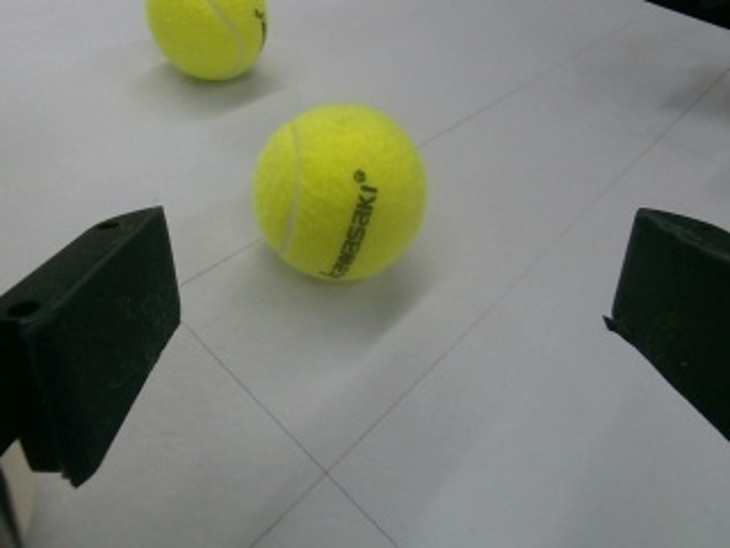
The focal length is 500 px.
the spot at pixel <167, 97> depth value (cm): 26.5
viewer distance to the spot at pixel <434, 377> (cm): 17.0
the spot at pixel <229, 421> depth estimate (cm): 14.8
